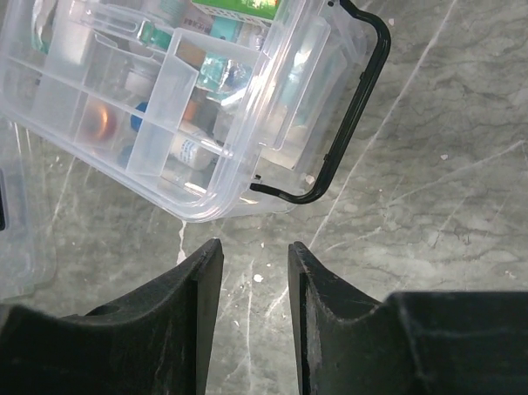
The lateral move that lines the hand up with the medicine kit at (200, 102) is 3 cm left.
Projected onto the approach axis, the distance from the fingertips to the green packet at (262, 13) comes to 9 cm.
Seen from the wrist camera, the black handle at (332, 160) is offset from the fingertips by 4 cm right.
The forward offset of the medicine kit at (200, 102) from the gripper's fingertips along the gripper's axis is 7 cm.
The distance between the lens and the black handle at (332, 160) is 19 cm.
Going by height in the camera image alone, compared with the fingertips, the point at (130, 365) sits lower.
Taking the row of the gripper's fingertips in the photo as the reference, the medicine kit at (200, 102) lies above it.
